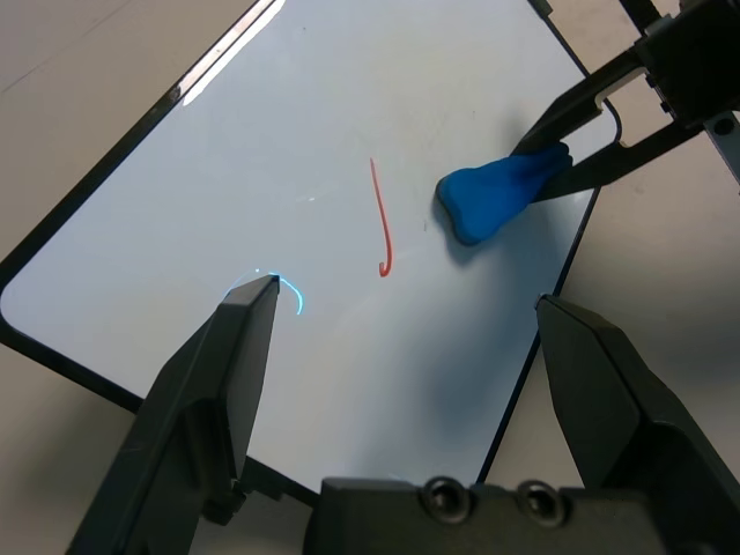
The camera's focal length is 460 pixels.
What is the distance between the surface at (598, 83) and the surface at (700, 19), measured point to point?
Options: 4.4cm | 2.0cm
4.4cm
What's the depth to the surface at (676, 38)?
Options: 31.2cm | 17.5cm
17.5cm
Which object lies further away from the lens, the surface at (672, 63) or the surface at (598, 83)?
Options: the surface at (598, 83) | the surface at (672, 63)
the surface at (598, 83)
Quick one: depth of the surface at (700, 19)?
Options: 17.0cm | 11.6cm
17.0cm
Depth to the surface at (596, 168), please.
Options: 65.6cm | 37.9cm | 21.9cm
21.9cm
